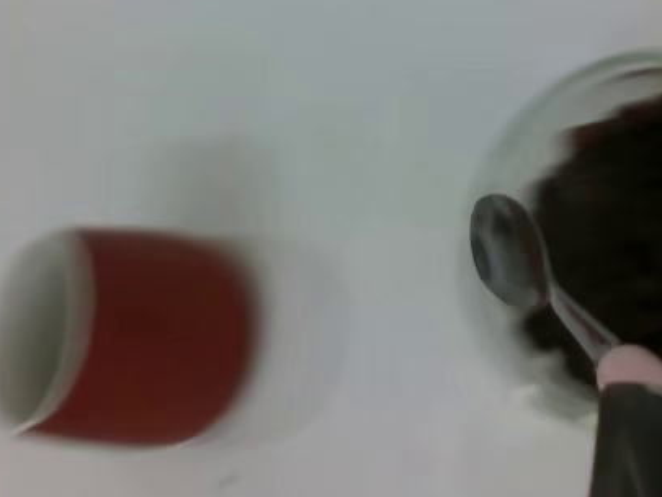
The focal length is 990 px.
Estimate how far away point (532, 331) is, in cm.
25.2
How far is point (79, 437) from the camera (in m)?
0.39
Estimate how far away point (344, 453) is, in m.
0.38
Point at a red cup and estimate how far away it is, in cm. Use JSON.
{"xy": [125, 334], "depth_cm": 38.0}
